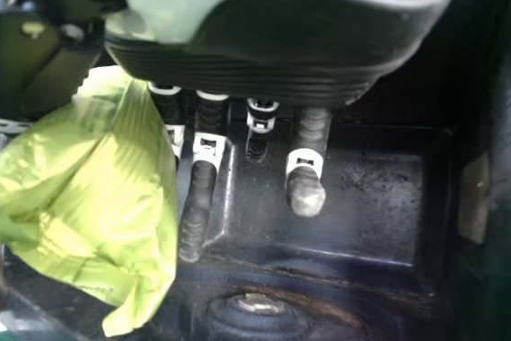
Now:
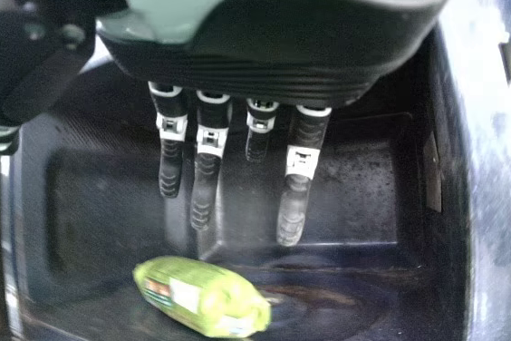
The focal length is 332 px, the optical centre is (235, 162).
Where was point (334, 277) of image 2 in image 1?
[340, 291]
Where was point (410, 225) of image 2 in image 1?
[429, 249]
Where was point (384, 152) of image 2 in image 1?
[415, 167]
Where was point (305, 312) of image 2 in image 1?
[306, 327]
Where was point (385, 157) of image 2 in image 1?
[415, 172]
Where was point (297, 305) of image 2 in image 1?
[298, 317]
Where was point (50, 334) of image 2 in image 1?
[21, 307]
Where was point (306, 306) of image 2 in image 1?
[307, 319]
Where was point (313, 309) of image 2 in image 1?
[315, 325]
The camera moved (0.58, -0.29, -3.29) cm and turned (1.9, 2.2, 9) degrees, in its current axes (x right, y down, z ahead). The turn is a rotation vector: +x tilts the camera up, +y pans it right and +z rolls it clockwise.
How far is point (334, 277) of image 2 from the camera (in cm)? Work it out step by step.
Same point in image 1: (340, 291)
Lens distortion: too large to triangulate
Depth by eye ≈ 34.6 cm
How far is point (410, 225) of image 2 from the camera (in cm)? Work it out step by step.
Same point in image 1: (429, 249)
Lens distortion: too large to triangulate
Depth by eye ≈ 36.0 cm
